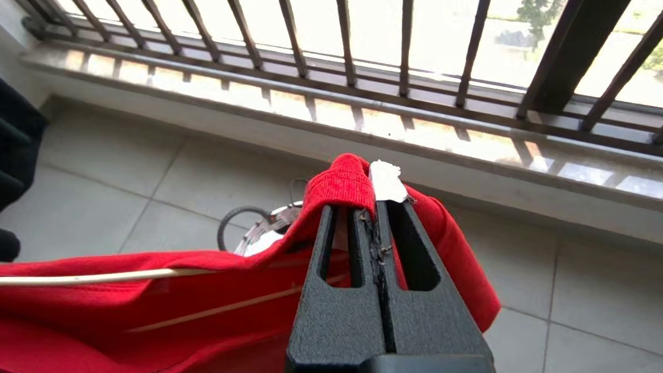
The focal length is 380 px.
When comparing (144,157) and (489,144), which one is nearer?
(489,144)

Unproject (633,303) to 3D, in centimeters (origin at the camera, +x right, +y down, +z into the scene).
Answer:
(75.6, 29.3, 95.1)

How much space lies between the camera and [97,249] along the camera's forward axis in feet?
4.038

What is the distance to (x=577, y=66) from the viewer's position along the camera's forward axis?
2.394 feet

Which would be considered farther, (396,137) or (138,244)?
(138,244)

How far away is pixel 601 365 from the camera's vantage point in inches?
35.49

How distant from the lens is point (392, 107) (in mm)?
954

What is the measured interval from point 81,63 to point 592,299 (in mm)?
1631

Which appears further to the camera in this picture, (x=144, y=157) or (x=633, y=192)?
(x=144, y=157)

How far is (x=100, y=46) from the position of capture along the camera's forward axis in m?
1.178

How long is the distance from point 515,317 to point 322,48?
84.5 centimetres

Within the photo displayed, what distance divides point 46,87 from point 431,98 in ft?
4.621

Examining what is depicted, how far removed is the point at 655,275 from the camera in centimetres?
97.2

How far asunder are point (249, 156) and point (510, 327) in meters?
0.929

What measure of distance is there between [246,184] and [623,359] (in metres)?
1.115

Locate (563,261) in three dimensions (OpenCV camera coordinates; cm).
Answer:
(62.5, 20.2, 102.3)

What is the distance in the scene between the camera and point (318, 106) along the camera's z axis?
100.6cm

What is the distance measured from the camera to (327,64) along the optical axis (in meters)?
0.991

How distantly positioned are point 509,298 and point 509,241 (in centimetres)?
15.7

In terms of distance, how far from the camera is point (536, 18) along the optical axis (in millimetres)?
718

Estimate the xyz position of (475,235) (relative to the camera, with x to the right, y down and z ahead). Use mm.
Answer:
(411, 139, 1096)
